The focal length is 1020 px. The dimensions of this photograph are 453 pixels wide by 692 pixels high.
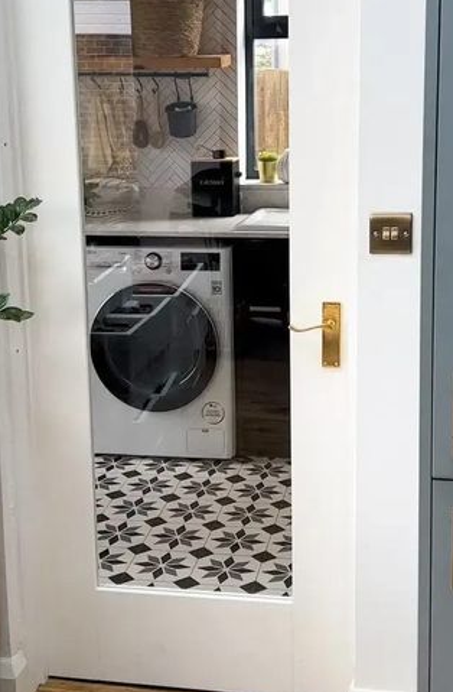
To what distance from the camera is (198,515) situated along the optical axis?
8.54 feet

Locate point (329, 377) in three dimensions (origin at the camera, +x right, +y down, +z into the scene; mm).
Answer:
(239, 73, 2358)

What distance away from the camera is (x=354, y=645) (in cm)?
242

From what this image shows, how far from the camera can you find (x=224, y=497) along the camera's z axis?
258cm

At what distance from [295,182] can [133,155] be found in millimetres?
404

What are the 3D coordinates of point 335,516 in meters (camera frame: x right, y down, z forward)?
(0.26, 0.40, 2.44)

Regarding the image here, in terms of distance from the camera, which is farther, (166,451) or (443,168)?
(166,451)

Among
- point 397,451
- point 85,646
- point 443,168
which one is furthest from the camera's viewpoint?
point 85,646

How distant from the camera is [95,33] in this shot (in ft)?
7.65

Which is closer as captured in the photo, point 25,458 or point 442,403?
point 442,403

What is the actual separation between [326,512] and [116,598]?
59 centimetres

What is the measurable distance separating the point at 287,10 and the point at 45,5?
0.56 meters

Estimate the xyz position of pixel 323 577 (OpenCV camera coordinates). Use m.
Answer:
(0.23, 0.55, 2.48)

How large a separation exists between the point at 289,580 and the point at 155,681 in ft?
1.48

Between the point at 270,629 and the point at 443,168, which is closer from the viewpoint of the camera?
the point at 443,168

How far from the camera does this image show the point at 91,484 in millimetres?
2565

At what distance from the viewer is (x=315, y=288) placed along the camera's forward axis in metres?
2.33

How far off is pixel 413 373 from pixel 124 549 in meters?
0.93

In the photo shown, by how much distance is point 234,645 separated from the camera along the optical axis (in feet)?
8.45

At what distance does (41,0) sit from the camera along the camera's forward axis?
7.48 feet

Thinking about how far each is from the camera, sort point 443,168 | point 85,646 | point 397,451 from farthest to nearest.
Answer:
point 85,646 → point 397,451 → point 443,168

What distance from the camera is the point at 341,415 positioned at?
237cm

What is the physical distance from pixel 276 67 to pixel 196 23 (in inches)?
8.7
